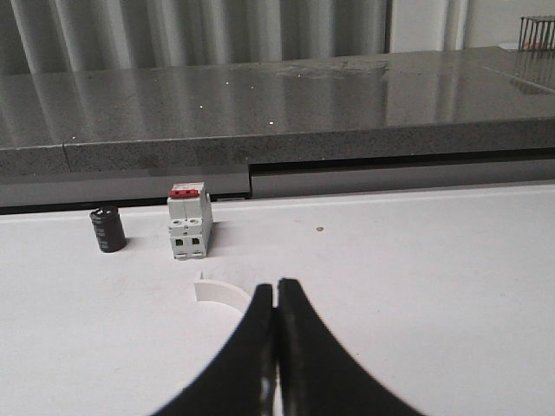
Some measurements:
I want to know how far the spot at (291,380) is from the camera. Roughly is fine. It's about 8 cm away.
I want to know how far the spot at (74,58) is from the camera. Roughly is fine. It's about 102 cm away.
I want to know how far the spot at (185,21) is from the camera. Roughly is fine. It's about 100 cm away.
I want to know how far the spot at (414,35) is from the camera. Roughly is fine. It's about 104 cm away.
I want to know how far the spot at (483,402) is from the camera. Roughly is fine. It's about 29 cm away.
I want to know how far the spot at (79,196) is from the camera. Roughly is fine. It's about 59 cm away.
